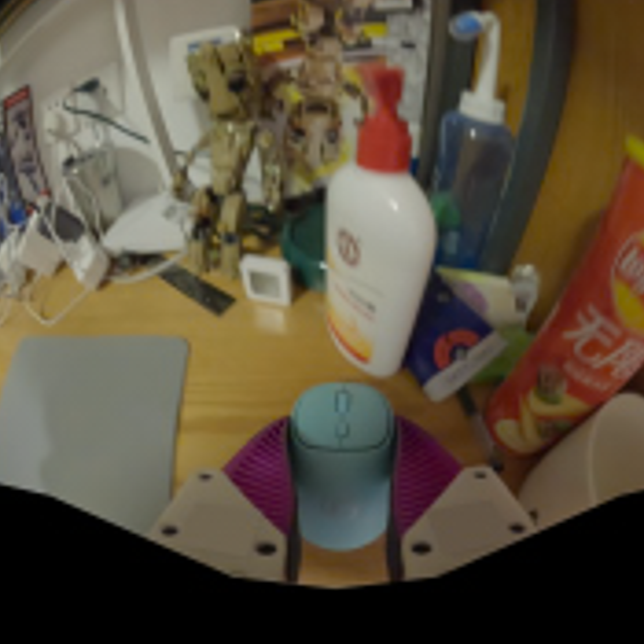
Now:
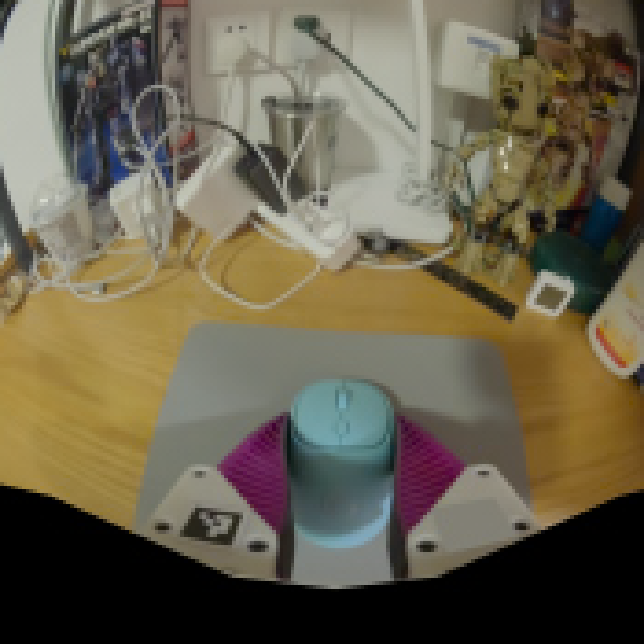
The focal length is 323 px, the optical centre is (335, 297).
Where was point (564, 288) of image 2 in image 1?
[275, 272]
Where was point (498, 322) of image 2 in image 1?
[205, 316]
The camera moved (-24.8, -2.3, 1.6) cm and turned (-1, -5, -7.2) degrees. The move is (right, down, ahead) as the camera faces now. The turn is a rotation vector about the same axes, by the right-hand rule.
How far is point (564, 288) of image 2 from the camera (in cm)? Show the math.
In image 1: (275, 272)
Lens distortion: too large to triangulate
Depth by eye ≈ 25.6 cm
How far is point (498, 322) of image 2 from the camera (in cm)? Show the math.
In image 1: (205, 316)
Lens distortion: too large to triangulate
Depth by eye ≈ 27.3 cm
